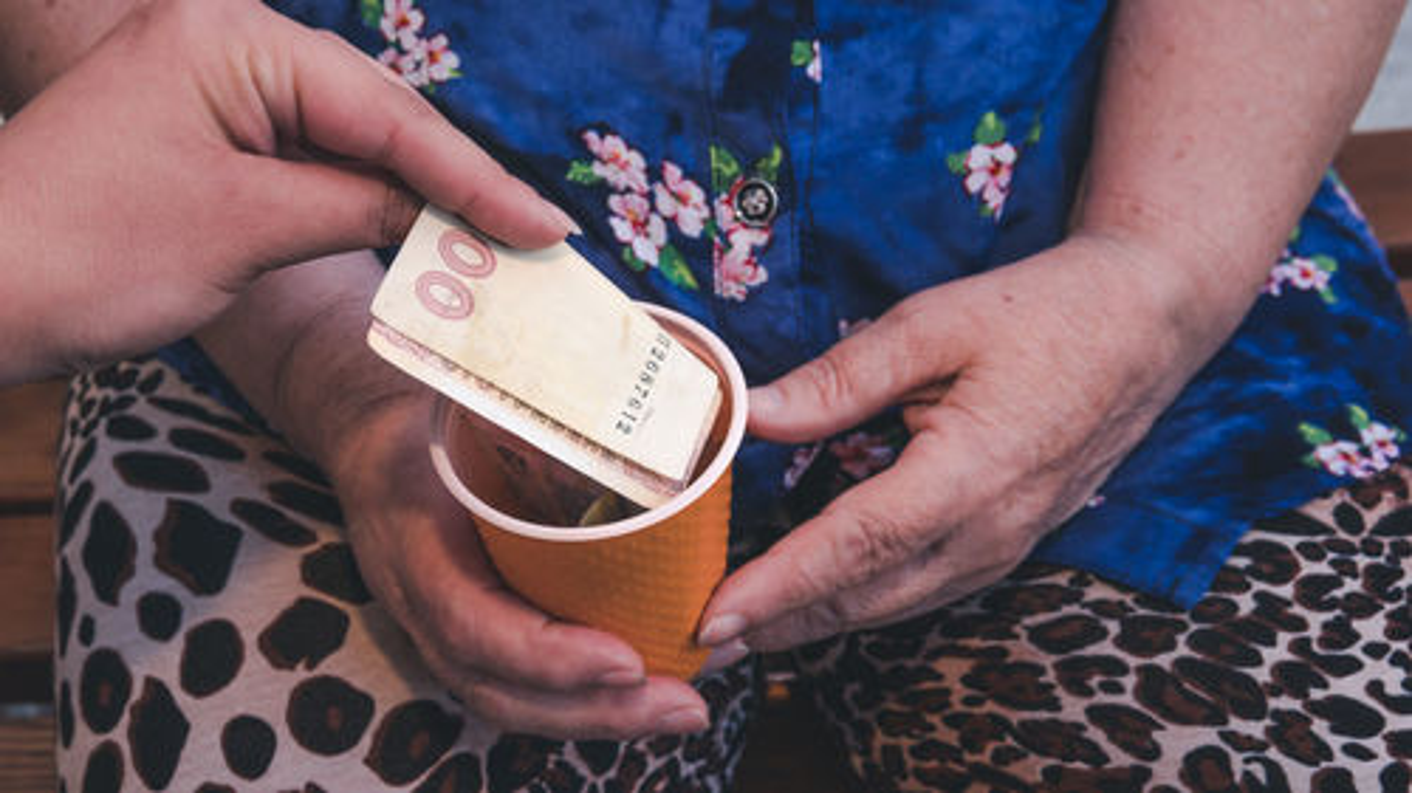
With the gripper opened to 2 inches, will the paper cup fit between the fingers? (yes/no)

No.

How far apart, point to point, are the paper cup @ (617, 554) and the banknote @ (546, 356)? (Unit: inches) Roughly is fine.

2 inches.

